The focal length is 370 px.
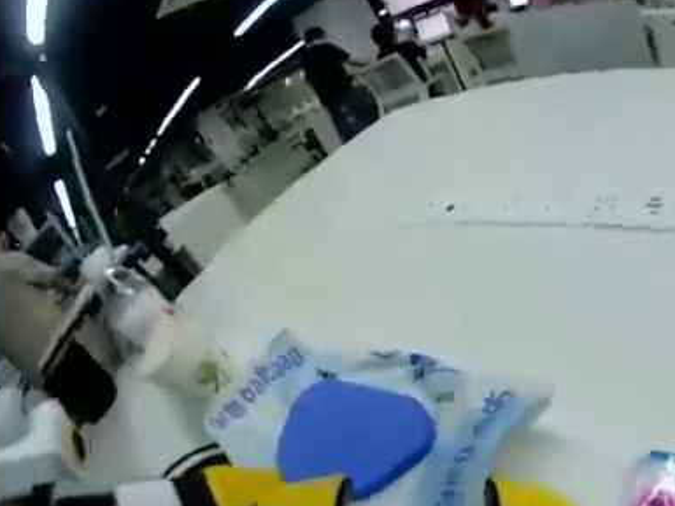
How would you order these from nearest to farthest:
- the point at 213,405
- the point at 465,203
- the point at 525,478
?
the point at 525,478
the point at 213,405
the point at 465,203

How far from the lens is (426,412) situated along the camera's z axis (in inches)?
6.44

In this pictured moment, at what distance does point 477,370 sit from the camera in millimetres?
193

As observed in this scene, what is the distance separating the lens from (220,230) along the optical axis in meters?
2.062

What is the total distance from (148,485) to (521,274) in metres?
0.264

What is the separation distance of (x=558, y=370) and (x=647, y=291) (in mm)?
81

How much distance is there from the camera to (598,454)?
4.49 inches

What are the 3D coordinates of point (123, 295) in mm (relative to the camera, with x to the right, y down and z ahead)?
(-202, 28, 300)

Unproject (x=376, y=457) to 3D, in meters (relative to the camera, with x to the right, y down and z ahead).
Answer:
(0.016, 0.099, 0.158)

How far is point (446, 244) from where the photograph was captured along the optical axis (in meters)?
0.318

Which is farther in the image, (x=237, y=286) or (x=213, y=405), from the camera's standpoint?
(x=237, y=286)

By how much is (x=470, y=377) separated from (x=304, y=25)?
5915 mm

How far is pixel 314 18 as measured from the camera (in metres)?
4.770

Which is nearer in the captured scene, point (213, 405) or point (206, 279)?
point (213, 405)

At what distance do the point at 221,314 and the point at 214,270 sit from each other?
8.06 inches

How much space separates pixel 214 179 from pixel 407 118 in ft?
16.784

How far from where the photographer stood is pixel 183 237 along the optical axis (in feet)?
6.347

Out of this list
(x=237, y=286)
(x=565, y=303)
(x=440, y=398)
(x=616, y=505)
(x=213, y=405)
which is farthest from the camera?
(x=237, y=286)

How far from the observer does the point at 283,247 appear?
1.774 ft

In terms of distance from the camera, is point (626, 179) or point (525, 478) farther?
point (626, 179)

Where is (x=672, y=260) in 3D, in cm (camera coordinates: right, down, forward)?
(21.4, -0.7, 16.6)

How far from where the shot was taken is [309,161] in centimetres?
497.3

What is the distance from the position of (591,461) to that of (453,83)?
11.679 feet
